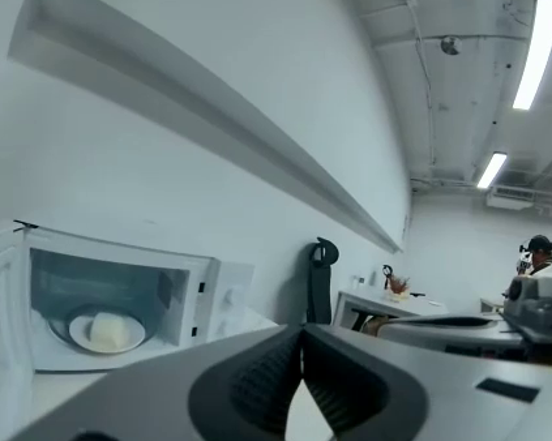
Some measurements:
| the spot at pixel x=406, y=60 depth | 1.35 m |
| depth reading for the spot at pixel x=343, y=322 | 1.57 m |
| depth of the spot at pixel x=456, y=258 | 2.92 m |
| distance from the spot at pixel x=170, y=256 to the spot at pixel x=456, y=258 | 4.62 m |
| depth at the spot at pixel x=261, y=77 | 0.58 m |
